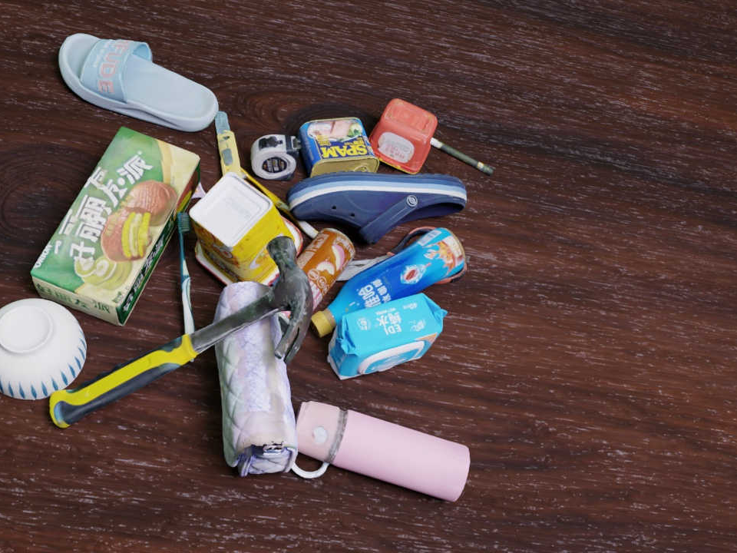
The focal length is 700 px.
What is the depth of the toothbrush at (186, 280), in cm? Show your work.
Edges: (182, 211), (190, 334)
Physical size across the view ≈ 15.1 cm
Size in pixels = √((190 - 182)² + (334 - 211)²) = 123 px
Depth = focal length · physical size / size in pixels = 700 · 15.1 / 123 = 85.9 cm
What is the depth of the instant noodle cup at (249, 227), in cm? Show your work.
Edges: (195, 204), (277, 276)
Physical size across the view ≈ 13.4 cm
Size in pixels = √((277 - 195)² + (276 - 204)²) = 109 px
Depth = focal length · physical size / size in pixels = 700 · 13.4 / 109 = 86.1 cm
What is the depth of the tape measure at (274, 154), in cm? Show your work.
Edges: (250, 157), (298, 157)
Physical size across the view ≈ 6.8 cm
Size in pixels = 298 - 250 = 48 px
Depth = focal length · physical size / size in pixels = 700 · 6.8 / 48 = 99.2 cm
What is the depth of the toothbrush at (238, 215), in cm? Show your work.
Edges: (212, 235), (257, 190)
Physical size across the view ≈ 8.6 cm
Size in pixels = √((257 - 212)² + (235 - 190)²) = 64 px
Depth = focal length · physical size / size in pixels = 700 · 8.6 / 64 = 94.1 cm
